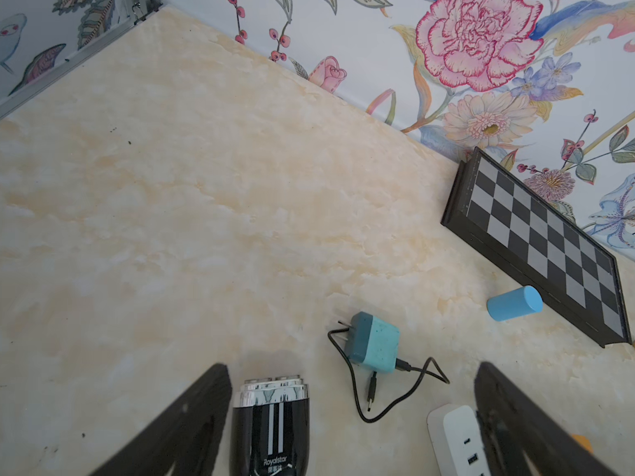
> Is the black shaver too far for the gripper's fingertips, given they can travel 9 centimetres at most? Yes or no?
yes
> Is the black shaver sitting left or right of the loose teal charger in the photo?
left
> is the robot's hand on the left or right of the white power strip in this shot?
left
